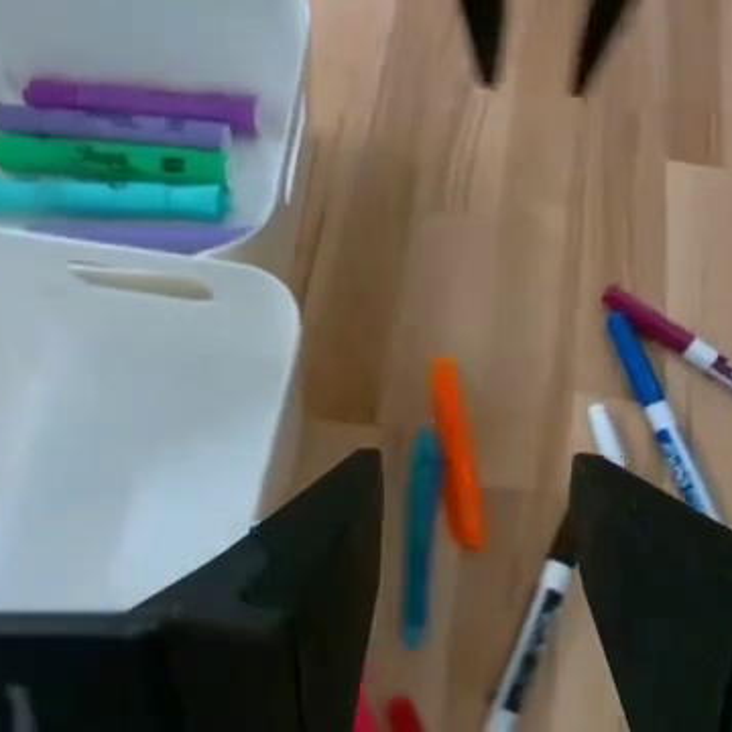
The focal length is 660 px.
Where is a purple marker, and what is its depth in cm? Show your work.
Pixel: (224, 108)
Edge pixels: (25, 97), (254, 115)
Size in pixels = √((254 − 25)² + (115 − 97)²) = 230 px
True size ≈ 11.8 cm
Distance = focal length × true size / size in pixels = 660 × 11.8 / 230 = 33.9 cm
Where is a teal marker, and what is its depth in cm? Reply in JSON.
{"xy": [7, 196], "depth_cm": 30.8}
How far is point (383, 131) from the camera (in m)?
0.358
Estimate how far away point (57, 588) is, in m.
0.263
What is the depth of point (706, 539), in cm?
7.5
